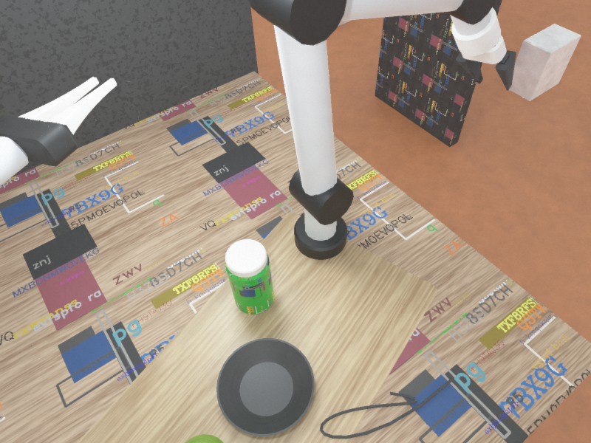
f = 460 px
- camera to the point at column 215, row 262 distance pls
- roughly 84.9 centimeters
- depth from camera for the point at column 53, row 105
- roughly 62.4 centimeters
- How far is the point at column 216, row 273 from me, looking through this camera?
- roughly 83.3 centimeters
